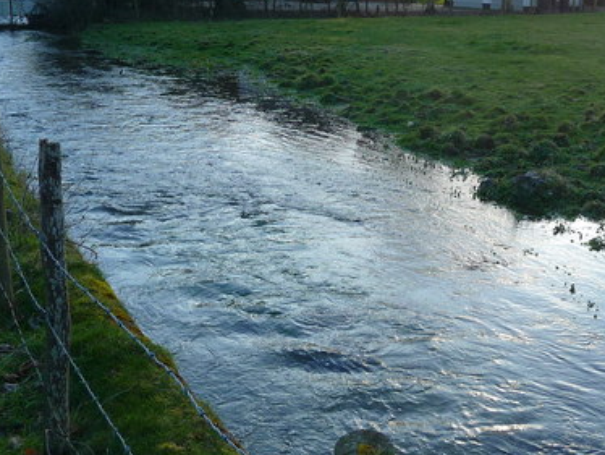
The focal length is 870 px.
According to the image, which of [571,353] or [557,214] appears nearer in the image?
[571,353]

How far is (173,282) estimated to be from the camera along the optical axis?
8.77 meters

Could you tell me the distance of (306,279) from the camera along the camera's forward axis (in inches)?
352

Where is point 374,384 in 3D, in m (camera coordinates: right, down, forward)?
(0.56, 1.21, 6.80)

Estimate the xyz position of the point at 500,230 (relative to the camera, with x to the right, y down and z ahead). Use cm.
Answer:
(245, 4, 1068)

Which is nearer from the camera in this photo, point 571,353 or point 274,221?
point 571,353

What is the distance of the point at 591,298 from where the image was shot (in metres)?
8.55

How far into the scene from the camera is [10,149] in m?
14.1

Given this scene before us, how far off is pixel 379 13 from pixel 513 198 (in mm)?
31567

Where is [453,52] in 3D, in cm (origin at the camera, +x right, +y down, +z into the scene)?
(442, -510, 2505)

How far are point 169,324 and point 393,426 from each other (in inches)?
98.5

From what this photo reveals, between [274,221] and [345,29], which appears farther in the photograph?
[345,29]

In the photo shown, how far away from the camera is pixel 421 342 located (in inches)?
297

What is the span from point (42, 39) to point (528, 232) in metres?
29.0

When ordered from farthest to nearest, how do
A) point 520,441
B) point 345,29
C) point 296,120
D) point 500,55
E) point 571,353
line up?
point 345,29 > point 500,55 > point 296,120 > point 571,353 > point 520,441

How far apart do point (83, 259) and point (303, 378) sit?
278cm

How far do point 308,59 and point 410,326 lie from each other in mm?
18672

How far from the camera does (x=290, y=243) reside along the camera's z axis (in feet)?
32.8

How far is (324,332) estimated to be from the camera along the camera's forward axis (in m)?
7.71

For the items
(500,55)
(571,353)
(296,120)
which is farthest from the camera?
(500,55)

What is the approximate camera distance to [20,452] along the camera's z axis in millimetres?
5211

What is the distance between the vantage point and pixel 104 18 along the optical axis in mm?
40601

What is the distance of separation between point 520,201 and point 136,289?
5564 mm
